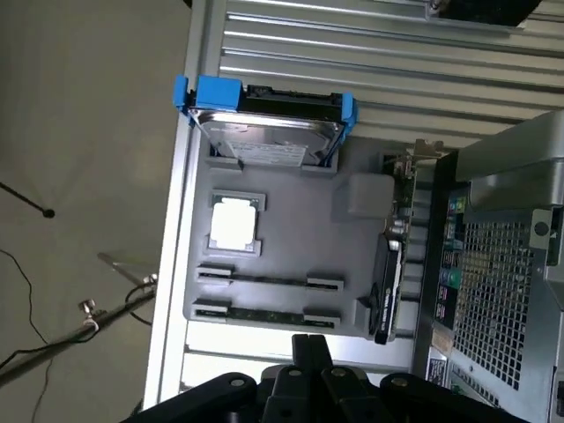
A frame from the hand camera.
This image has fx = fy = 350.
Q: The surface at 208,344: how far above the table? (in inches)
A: 0.0
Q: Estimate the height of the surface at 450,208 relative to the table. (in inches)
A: 1.0
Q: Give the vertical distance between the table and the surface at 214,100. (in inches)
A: 6.3
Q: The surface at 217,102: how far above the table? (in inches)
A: 6.3
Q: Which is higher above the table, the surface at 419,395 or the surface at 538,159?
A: surface at 419,395
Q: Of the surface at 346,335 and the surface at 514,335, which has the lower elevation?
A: surface at 346,335
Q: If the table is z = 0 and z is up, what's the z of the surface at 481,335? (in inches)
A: 3.8
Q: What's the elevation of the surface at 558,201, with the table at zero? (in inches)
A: 6.4
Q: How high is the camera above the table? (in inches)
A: 14.5
